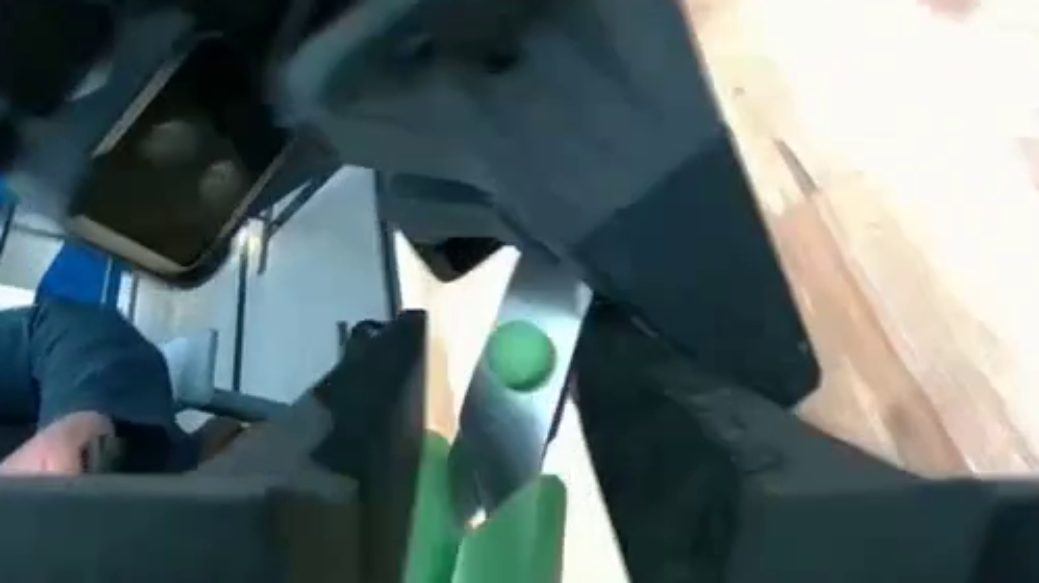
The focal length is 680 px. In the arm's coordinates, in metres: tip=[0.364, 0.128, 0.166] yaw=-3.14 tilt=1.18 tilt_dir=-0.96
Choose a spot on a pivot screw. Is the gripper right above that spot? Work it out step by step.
Pivot screw: at (519, 355)
Where the gripper would land: (503, 332)
Offset right in the picture ≈ 0.003 m
Offset up in the picture ≈ -0.004 m
Picture right, in the arm's axes = (cos(yaw), sin(yaw)) = (cos(-3.14), sin(-3.14)) = (-1.000, -0.002)
Picture up, in the arm's axes = (-sin(yaw), cos(yaw)) = (0.002, -1.000)
Move = offset right × picture right + offset up × picture up = 0.003 × (-1.000, -0.002) + (-0.004) × (0.002, -1.000) = (-0.003, 0.004) m
Target = tip + move = (0.364, 0.128) + (-0.003, 0.004) = (0.361, 0.132) m
Length of the move = √((-0.003)² + 0.004²) = 0.005 m
Lined up (within 0.02 m)? 0.005 < 0.02, so yes
